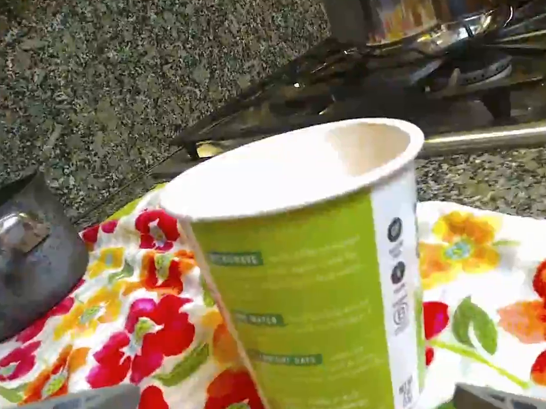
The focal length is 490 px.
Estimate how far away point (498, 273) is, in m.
0.219
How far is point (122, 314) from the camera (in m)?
0.339
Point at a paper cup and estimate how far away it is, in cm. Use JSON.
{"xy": [297, 223], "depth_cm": 12.7}
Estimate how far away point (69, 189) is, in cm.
61.8
